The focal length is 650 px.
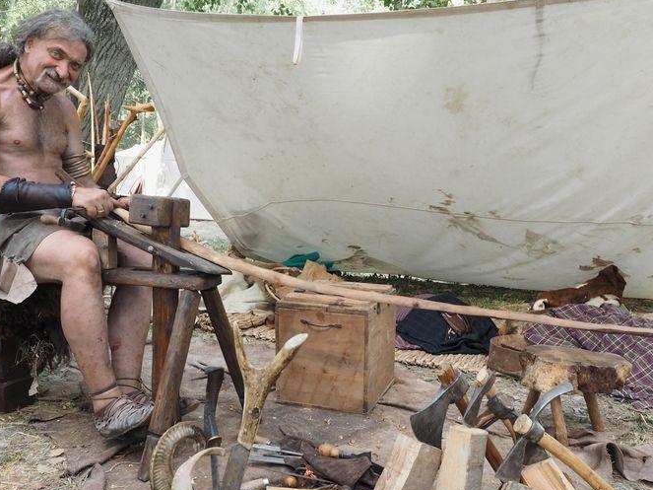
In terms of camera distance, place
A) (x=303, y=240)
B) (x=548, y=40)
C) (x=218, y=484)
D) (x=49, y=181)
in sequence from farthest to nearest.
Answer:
1. (x=303, y=240)
2. (x=548, y=40)
3. (x=49, y=181)
4. (x=218, y=484)

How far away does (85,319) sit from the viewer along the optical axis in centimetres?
221

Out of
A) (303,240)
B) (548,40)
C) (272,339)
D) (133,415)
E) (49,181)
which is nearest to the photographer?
(133,415)

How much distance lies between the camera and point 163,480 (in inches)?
57.6

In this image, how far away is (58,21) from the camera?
2352 millimetres

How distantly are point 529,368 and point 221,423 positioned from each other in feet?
4.03

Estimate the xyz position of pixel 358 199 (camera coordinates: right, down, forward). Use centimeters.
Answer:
(21, -30, 443)

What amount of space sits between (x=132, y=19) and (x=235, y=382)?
2264 millimetres

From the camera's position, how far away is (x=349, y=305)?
2.94m

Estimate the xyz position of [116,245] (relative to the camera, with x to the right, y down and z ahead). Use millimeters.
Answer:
(-798, 4, 2420)

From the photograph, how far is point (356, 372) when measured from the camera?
284cm

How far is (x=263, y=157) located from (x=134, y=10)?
3.98ft

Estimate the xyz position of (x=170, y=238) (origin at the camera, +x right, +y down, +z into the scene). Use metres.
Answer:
(-0.56, -0.02, 2.30)

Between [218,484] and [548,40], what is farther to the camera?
[548,40]

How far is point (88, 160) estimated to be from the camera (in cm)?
296

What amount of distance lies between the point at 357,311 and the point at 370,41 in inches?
55.6

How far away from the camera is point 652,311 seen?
498 cm

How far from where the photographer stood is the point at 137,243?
7.33 ft

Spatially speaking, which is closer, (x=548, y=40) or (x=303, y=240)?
(x=548, y=40)

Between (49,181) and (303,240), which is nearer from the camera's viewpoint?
(49,181)

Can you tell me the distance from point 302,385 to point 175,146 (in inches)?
84.7

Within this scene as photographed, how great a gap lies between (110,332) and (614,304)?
127 inches

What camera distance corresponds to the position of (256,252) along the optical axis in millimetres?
5302
